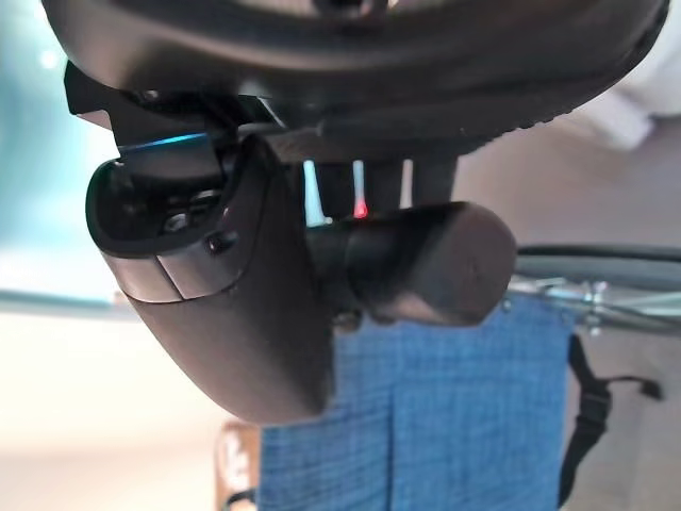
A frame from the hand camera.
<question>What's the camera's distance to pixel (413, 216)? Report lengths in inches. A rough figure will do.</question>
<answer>approximately 3 in</answer>
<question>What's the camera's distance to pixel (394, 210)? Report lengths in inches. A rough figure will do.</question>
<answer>approximately 4 in</answer>
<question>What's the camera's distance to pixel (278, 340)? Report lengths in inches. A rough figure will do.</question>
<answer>approximately 3 in</answer>
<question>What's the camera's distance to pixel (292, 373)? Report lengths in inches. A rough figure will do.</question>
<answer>approximately 3 in</answer>
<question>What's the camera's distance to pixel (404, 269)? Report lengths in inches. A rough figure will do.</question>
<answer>approximately 3 in</answer>
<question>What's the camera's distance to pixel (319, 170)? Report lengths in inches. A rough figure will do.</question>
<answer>approximately 4 in</answer>
